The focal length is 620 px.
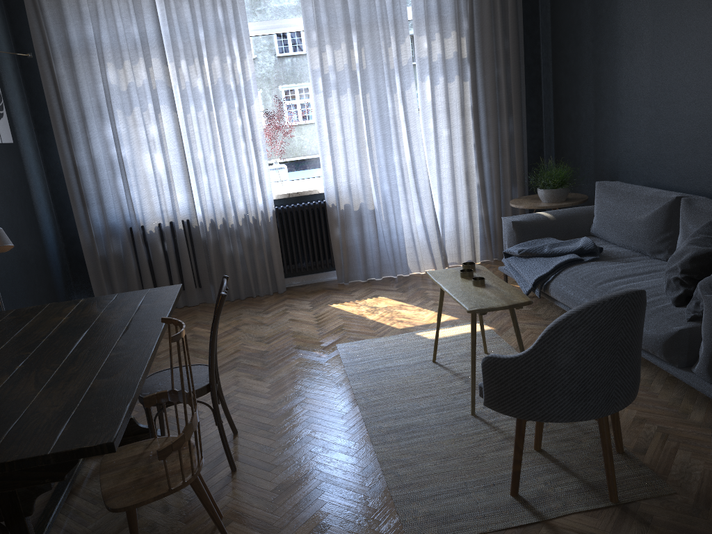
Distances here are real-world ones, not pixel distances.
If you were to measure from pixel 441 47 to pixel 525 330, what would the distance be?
255 centimetres

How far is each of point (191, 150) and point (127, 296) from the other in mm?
2239

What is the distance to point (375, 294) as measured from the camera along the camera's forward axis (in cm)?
502

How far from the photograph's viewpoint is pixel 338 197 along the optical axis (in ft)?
17.1

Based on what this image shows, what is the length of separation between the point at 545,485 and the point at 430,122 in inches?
140

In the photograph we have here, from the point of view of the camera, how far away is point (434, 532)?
2.19 meters

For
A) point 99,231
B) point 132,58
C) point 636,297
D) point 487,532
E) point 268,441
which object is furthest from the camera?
point 99,231

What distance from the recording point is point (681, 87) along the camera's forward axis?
3735 mm

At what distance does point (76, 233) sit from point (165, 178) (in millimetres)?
908

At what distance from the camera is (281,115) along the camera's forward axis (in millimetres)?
4989

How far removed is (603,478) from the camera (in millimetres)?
2375

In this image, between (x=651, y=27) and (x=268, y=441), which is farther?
(x=651, y=27)

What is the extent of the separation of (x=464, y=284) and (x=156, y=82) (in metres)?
3.14

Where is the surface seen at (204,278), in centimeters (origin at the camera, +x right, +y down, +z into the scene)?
(-129, 1, 524)

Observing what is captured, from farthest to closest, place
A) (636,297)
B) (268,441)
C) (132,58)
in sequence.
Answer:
(132,58)
(268,441)
(636,297)

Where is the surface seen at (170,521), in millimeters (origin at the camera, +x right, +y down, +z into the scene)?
(-732, 965, 2428)

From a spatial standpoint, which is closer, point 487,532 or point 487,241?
point 487,532

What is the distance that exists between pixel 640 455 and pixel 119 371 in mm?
2028

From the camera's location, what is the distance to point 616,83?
4.38 metres

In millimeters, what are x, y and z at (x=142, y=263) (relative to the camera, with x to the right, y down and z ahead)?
(-1772, -108, 5127)

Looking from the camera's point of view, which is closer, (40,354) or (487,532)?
(487,532)

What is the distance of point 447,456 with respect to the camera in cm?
264

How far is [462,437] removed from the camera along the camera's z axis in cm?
277
